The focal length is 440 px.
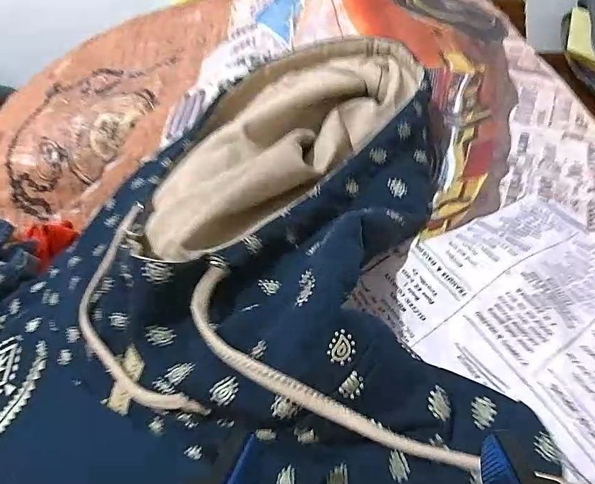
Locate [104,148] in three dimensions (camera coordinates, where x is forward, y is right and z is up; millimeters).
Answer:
(488, -235, 122)

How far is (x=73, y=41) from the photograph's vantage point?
4.047 feet

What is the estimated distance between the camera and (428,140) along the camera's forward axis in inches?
10.66

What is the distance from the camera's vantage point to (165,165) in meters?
0.299

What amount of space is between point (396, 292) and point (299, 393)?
0.259 feet

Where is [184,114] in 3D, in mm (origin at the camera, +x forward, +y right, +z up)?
(373, -102, 116)

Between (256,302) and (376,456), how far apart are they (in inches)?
3.11

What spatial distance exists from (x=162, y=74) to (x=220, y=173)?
0.338 m

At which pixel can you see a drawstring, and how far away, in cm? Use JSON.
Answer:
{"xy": [311, 402], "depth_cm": 14.0}

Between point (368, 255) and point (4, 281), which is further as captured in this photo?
point (4, 281)

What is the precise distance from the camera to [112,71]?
53.4 cm

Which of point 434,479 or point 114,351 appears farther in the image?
point 114,351

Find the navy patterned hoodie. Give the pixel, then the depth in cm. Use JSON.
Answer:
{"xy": [311, 318], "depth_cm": 14.7}

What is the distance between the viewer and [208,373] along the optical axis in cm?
15.7

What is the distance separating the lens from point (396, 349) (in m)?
0.146

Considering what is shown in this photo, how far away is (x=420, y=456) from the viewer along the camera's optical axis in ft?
0.428

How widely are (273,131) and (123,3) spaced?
1.246 metres

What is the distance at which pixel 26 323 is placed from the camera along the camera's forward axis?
25.5cm

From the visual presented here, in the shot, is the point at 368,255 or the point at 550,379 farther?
the point at 368,255

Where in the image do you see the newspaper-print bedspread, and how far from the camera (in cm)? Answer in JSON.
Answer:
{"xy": [593, 318], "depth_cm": 15.8}
